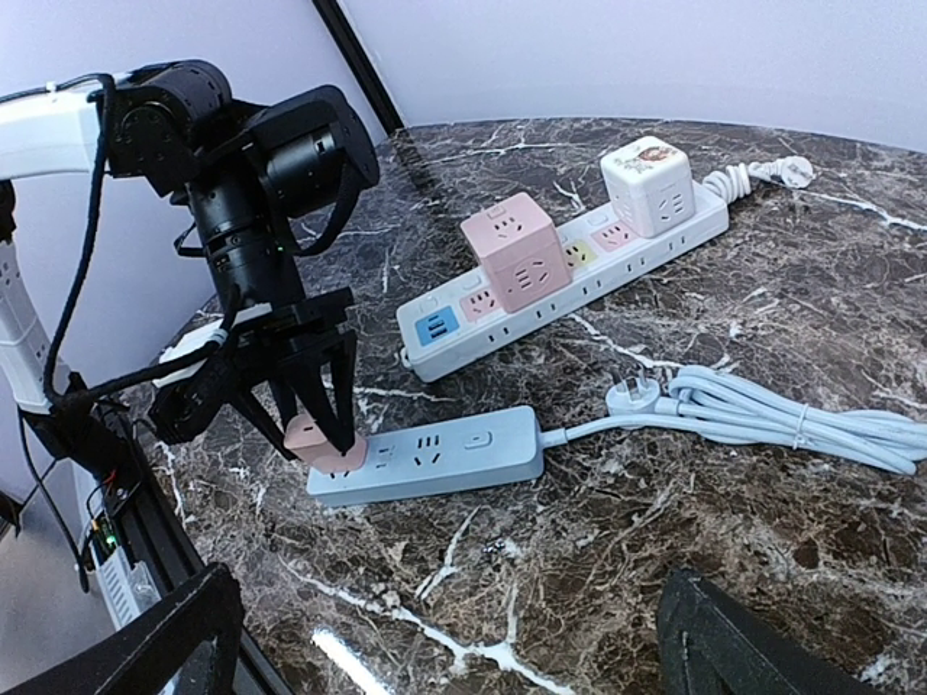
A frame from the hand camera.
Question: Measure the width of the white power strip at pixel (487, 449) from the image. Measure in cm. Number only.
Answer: 4.7

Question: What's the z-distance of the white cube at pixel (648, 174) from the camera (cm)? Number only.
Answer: 33.1

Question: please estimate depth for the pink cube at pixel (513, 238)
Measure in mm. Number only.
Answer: 342

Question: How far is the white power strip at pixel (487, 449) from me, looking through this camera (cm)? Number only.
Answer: 30.9

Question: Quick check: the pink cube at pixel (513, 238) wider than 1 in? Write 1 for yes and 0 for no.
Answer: 1

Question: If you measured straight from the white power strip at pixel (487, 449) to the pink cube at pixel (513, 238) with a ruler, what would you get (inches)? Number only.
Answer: 5.8

